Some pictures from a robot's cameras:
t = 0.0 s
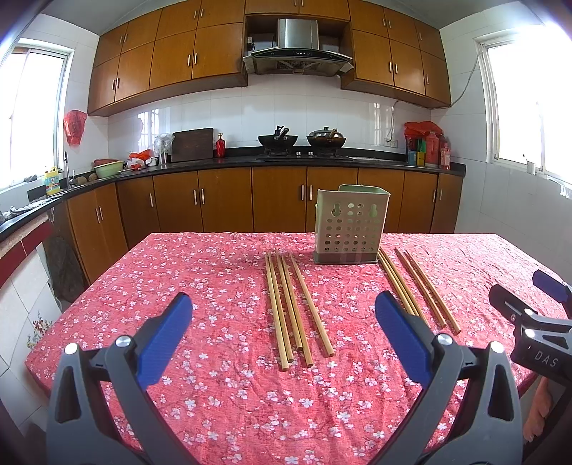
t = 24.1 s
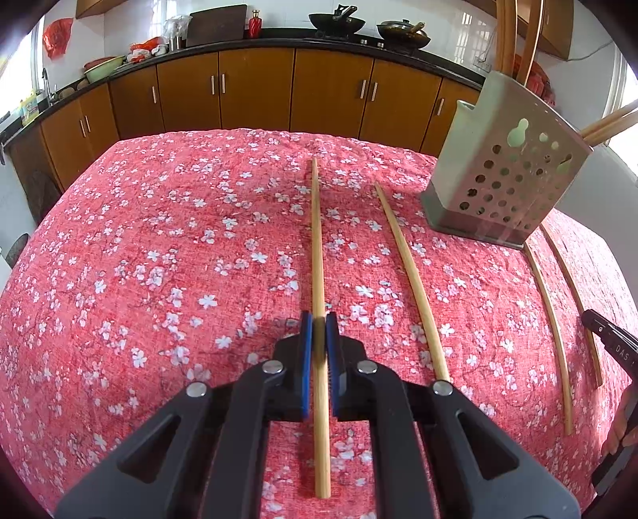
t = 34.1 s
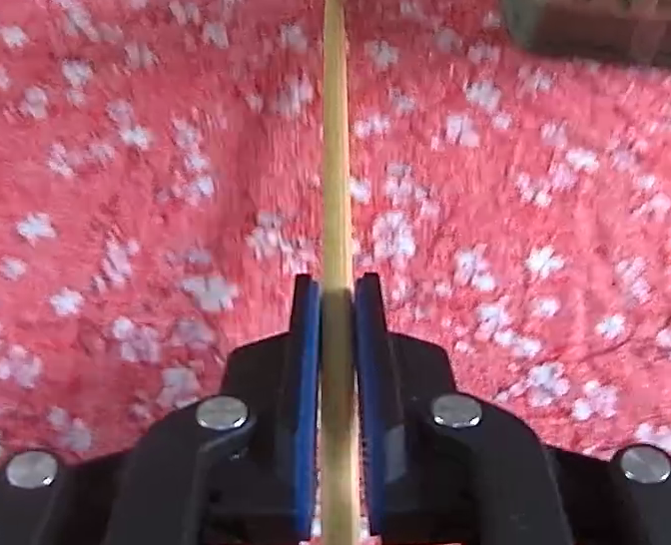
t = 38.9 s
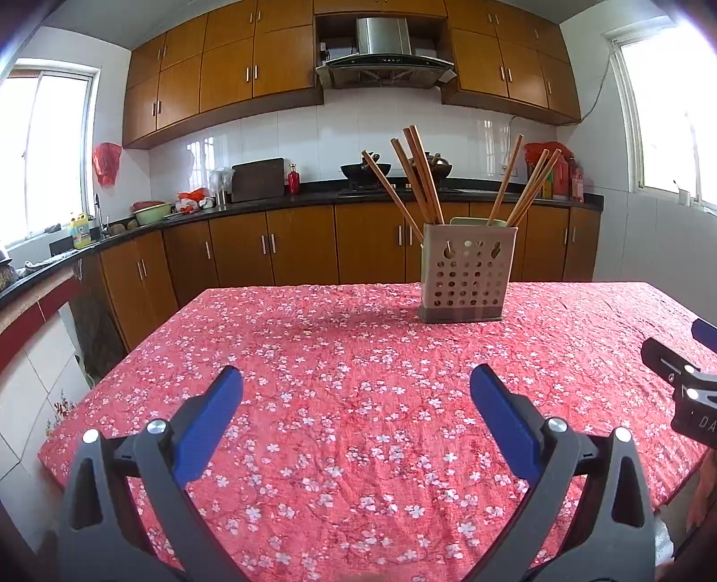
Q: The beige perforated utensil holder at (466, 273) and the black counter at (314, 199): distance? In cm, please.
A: Best guess: 121 centimetres.
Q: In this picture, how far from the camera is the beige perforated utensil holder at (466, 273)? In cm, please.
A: I'd estimate 36 centimetres.
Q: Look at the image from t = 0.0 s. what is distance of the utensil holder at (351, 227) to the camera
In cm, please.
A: 39 centimetres.
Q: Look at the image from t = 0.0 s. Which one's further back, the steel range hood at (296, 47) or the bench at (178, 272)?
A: It would be the steel range hood.
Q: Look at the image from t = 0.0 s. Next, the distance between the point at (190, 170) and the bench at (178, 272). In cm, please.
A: They're about 123 centimetres apart.
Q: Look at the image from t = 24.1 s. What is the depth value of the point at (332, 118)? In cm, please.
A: Depth: 113 centimetres.
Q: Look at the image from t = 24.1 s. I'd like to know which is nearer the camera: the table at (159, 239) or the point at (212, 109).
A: The nearer one is the table at (159, 239).
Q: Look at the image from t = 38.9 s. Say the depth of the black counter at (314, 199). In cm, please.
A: Somewhere near 141 centimetres.
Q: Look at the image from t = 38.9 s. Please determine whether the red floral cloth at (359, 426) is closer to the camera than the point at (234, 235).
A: yes
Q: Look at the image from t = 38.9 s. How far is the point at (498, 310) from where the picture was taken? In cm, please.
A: Maybe 38 centimetres.
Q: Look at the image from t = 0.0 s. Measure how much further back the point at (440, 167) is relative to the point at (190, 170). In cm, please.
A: It's 22 centimetres farther away.
